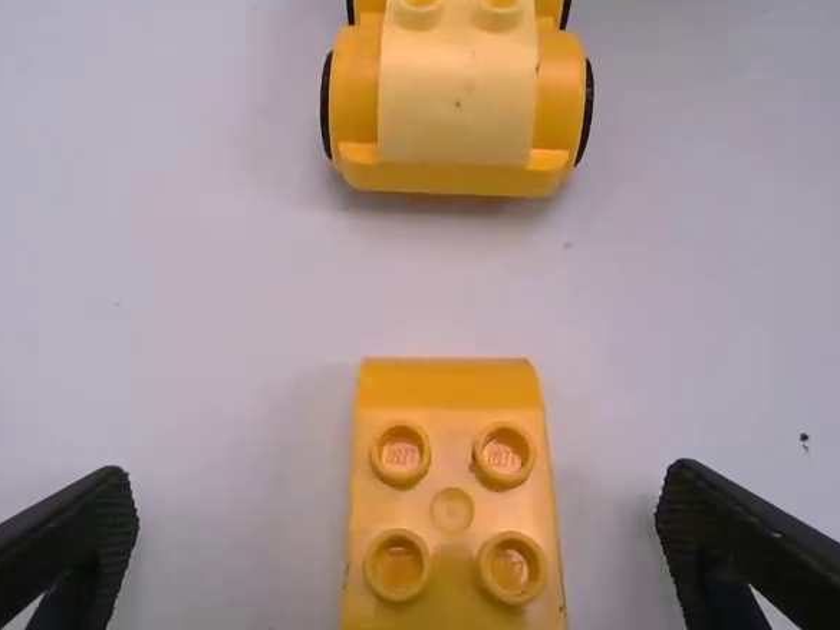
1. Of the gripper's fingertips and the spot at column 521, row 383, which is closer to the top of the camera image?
The spot at column 521, row 383 is nearer the top of the camera image than the gripper's fingertips.
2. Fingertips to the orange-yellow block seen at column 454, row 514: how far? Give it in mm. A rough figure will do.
About 14 mm from the orange-yellow block seen at column 454, row 514.
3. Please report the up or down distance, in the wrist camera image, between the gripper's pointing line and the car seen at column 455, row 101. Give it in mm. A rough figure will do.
Target offset 57 mm up.
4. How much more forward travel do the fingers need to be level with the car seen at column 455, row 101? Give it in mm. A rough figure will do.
The car seen at column 455, row 101 is 49 mm ahead.
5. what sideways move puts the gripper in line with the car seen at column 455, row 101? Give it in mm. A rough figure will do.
About 12 mm to the right, I think.
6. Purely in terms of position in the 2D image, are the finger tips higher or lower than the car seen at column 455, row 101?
The finger tips are lower in the 2D image.
